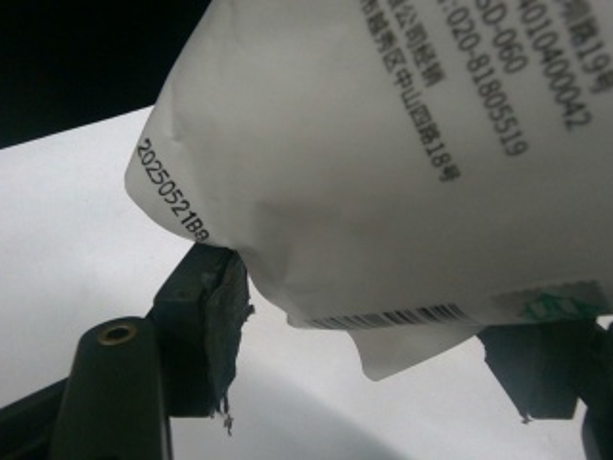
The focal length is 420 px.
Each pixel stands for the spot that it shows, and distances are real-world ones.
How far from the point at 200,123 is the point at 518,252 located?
0.191 feet

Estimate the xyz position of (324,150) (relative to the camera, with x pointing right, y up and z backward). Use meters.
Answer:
(0.003, 0.013, -0.067)

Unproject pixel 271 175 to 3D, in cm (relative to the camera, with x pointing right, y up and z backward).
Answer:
(-0.6, 1.0, -7.3)

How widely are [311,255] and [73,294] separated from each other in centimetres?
16.3

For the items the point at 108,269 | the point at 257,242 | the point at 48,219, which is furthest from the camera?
the point at 48,219

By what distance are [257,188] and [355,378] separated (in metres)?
0.10

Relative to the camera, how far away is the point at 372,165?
64mm

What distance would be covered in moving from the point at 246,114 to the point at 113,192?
0.23 metres

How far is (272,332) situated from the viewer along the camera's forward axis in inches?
6.88

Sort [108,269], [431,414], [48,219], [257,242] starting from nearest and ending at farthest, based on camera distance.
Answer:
[257,242] → [431,414] → [108,269] → [48,219]

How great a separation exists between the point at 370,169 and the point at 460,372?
0.12m

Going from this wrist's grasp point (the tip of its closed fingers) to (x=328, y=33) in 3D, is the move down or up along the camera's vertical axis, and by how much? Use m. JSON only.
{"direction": "up", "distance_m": 0.036}

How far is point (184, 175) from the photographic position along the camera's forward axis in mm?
84

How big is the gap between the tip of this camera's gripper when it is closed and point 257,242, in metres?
0.04

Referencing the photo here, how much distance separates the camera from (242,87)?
70 millimetres

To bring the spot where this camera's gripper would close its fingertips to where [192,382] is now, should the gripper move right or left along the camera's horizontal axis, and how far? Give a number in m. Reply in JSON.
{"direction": "left", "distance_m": 0.033}

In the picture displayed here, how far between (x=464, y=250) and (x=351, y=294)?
0.02 meters

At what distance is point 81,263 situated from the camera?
0.21 meters

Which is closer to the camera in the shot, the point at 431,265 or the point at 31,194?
the point at 431,265

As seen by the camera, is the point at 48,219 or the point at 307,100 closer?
the point at 307,100

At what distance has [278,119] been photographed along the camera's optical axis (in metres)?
0.07

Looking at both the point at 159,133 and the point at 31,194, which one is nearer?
the point at 159,133

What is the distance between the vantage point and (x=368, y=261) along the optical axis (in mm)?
73

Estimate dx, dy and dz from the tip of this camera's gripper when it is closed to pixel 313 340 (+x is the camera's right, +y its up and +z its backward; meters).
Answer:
(-0.009, -0.039, -0.059)

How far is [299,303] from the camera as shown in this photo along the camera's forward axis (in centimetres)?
8.6

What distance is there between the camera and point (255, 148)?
73mm

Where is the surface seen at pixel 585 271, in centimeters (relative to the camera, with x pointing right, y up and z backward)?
(4.1, -0.6, -6.0)
